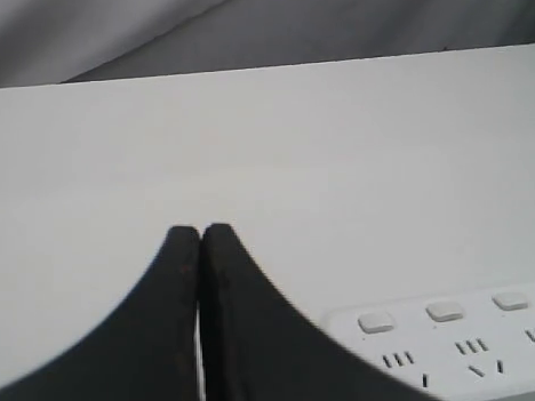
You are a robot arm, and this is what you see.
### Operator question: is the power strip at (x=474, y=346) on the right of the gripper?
yes

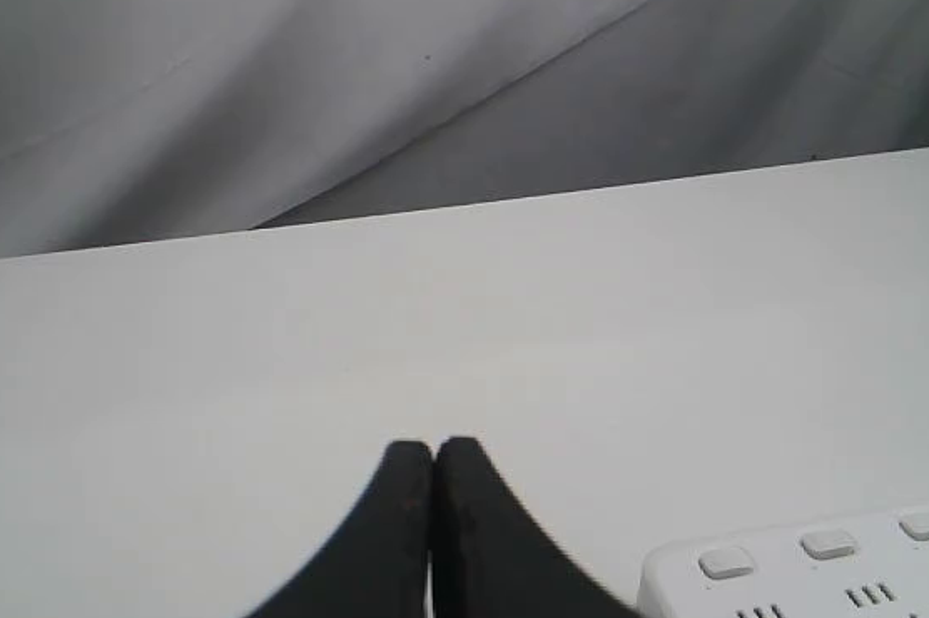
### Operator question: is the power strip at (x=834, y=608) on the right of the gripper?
yes

